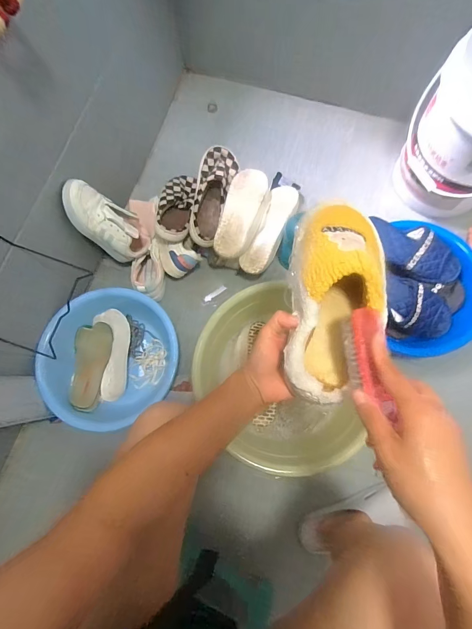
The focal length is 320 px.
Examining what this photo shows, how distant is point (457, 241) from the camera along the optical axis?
786 millimetres

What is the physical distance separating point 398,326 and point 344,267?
540 mm

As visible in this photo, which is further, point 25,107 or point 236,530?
point 236,530

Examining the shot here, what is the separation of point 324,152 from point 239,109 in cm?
30.5

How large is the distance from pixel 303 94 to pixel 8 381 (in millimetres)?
1212

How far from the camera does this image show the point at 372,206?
930 mm

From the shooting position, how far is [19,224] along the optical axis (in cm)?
63.1

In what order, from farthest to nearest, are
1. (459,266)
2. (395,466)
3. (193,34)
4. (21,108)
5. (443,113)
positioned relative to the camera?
1. (193,34)
2. (459,266)
3. (443,113)
4. (21,108)
5. (395,466)

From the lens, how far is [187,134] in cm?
100.9

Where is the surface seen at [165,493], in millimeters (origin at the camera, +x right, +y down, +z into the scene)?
(-69, 174, 313)

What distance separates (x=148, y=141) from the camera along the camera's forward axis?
960 millimetres

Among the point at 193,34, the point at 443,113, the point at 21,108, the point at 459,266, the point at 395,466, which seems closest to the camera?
the point at 395,466

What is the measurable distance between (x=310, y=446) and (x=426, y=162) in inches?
29.06

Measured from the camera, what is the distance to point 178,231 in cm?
79.6

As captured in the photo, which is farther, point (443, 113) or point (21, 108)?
point (443, 113)

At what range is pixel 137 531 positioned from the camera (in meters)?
0.30

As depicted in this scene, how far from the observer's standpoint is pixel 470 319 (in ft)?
2.53

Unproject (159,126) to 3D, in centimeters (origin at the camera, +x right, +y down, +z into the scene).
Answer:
(-23.1, -57.1, 97.4)

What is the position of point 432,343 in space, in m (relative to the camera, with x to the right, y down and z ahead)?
(0.480, 0.071, 0.786)

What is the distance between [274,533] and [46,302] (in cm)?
75.6

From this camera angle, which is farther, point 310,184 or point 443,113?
point 310,184

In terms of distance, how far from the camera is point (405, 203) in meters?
0.92

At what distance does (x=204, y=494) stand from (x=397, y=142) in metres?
1.10
